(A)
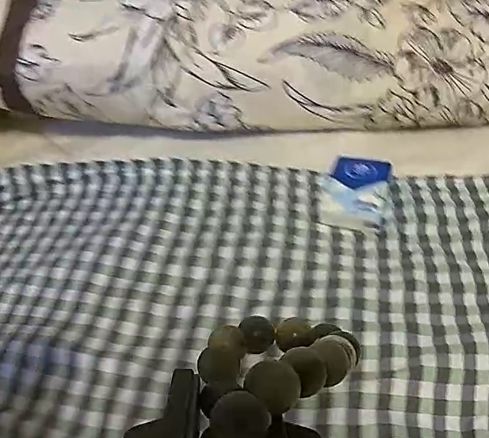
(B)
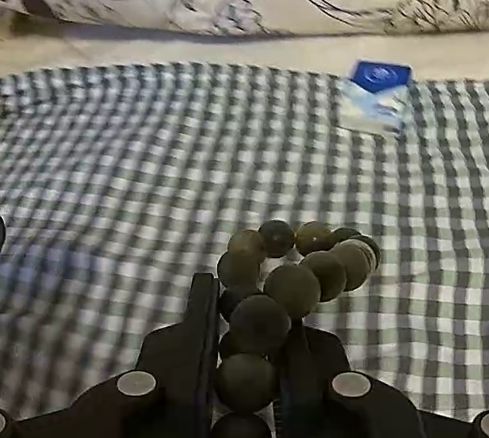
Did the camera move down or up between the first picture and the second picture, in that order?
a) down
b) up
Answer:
a)
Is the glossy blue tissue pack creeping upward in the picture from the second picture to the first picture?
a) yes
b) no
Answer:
b)
